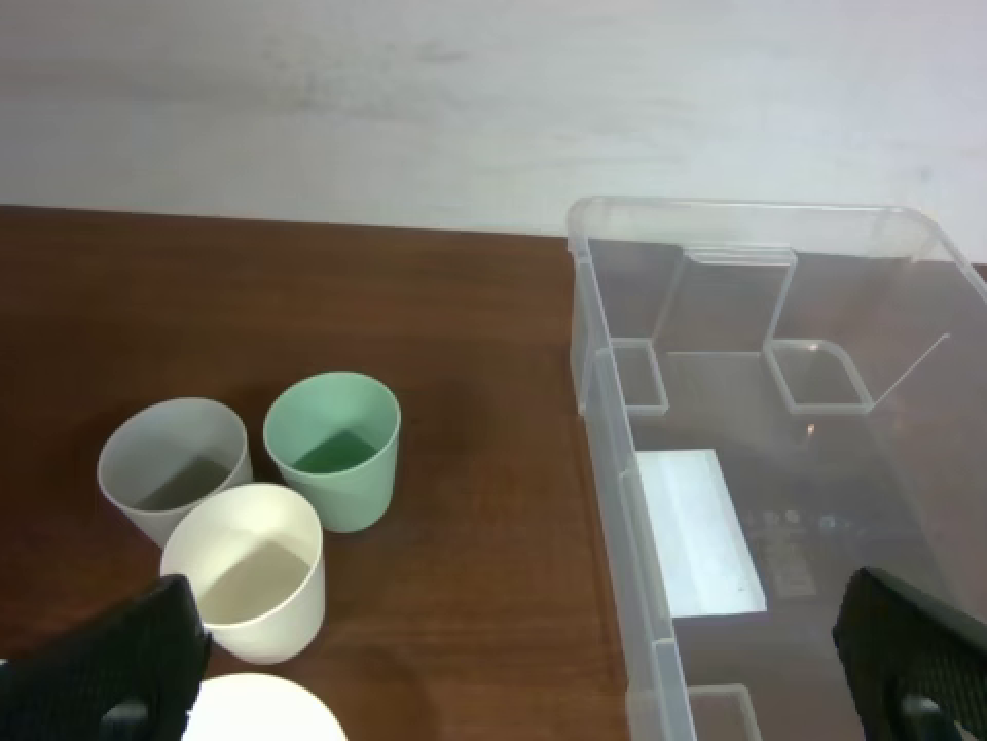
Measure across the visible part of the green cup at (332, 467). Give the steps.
Real size ≈ 9.6 cm
Edge pixels: (332, 373), (332, 530)
Size in the image = 530 - 373 = 157 px
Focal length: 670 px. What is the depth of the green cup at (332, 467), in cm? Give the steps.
Depth = focal length × real size / size in the image = 670 × 9.6 / 157 = 41.0 cm
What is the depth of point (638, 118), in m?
0.58
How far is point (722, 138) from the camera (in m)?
0.60
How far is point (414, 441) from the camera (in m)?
0.48
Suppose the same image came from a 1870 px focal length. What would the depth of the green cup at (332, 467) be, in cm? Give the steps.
Depth = focal length × real size / size in the image = 1870 × 9.6 / 157 = 114.3 cm
